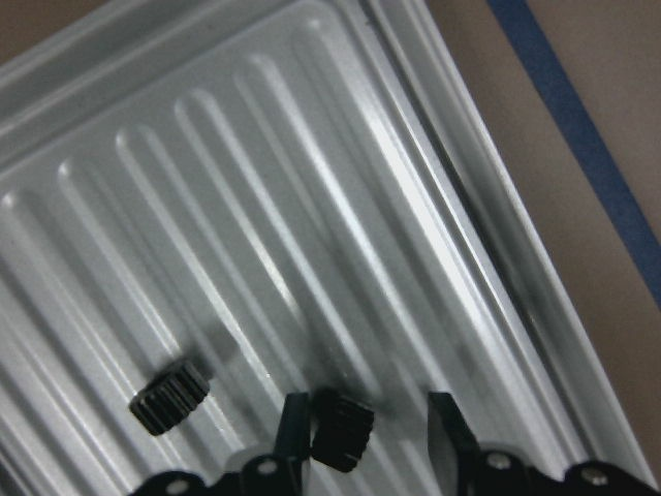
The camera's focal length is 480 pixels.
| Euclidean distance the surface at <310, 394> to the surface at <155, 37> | 119 mm |
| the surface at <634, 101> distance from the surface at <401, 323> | 100 mm |
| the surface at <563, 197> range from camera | 151 mm |
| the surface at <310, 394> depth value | 156 mm |
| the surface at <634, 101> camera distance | 148 mm |
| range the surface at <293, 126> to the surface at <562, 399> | 125 mm |
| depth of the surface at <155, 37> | 138 mm |
